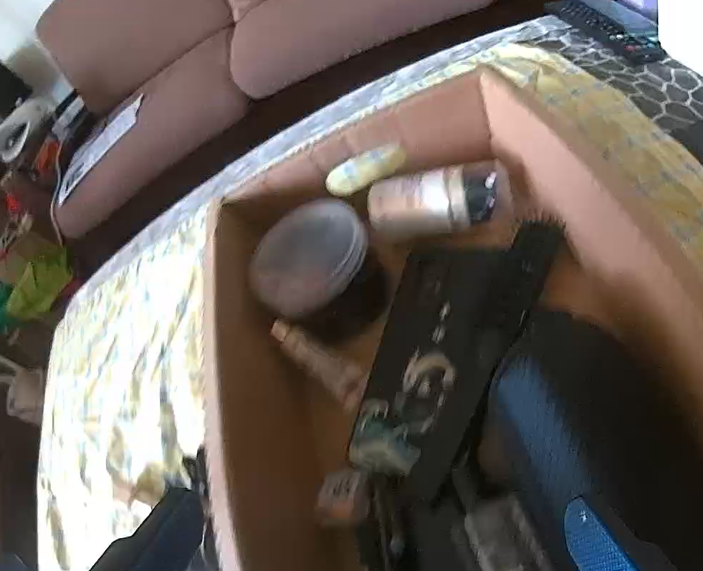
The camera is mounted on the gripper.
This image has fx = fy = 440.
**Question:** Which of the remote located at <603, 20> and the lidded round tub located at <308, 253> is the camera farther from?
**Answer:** The farther one is the remote.

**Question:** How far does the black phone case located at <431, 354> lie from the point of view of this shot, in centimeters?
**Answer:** Maybe 26.2 centimeters.

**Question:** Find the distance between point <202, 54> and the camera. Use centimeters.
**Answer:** Point <202, 54> sits about 107.4 centimeters away.

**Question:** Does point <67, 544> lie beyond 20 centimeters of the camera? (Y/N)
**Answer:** Y.

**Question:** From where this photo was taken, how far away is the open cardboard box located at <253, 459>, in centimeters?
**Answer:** Somewhere near 20.5 centimeters.

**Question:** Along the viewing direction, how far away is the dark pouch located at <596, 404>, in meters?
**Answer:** Maybe 0.148 meters.

